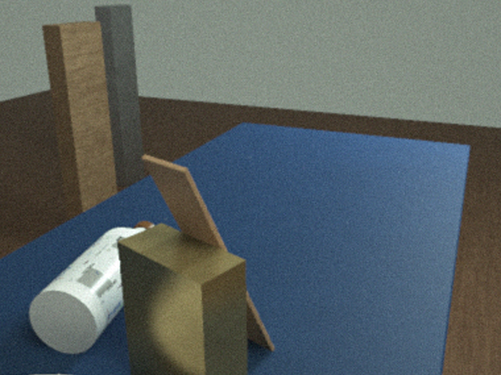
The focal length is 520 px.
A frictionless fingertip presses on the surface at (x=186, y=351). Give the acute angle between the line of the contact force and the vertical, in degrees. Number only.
90
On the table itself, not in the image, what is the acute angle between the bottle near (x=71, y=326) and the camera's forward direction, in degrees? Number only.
13
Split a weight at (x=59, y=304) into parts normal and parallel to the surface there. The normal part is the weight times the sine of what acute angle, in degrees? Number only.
0
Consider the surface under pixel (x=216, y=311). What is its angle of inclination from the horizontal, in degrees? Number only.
90
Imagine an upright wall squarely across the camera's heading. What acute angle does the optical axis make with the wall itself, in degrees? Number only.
69
